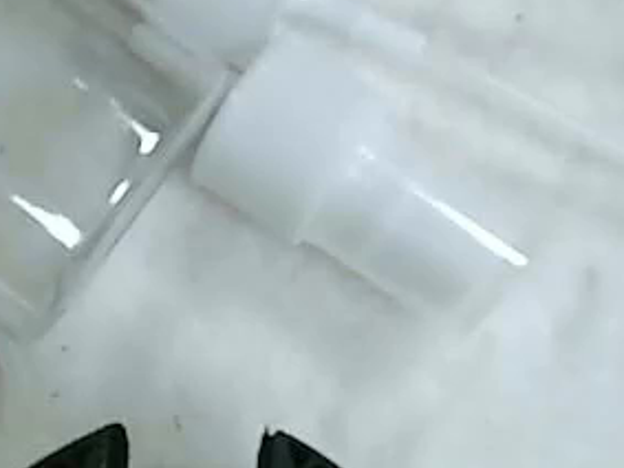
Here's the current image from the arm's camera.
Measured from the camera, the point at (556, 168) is 0.147 metres away.
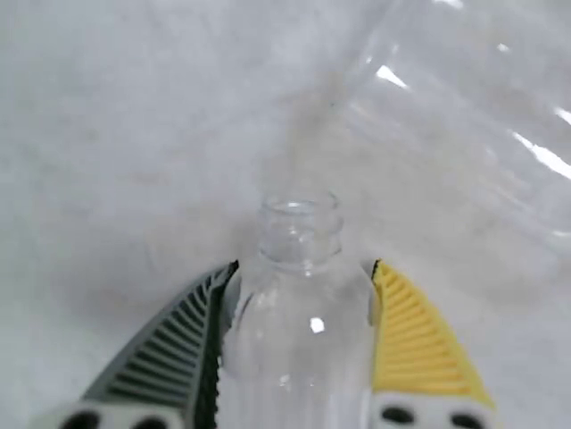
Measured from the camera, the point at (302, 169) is 0.123 metres away.
